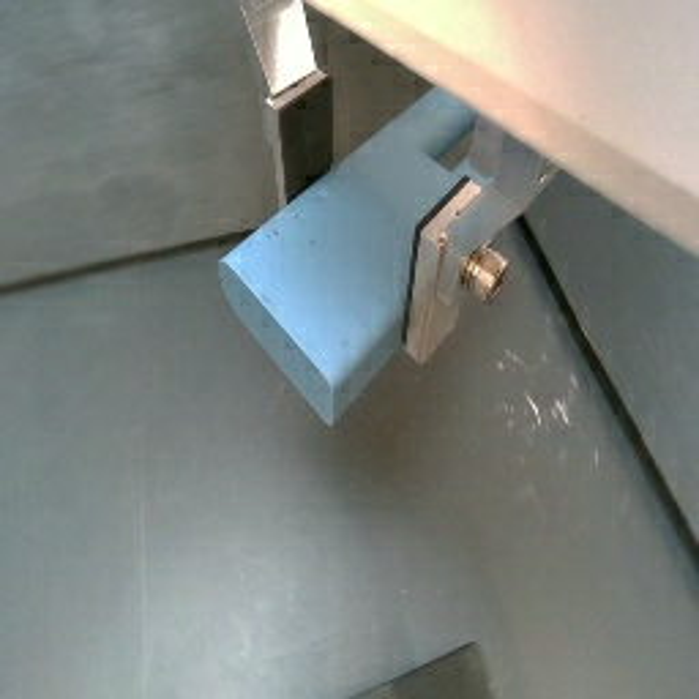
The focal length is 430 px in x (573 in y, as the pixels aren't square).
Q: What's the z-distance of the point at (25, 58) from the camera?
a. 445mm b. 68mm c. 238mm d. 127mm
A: c.
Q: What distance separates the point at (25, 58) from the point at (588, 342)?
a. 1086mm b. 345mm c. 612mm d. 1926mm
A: b.
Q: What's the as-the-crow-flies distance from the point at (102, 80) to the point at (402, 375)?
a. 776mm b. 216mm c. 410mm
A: b.
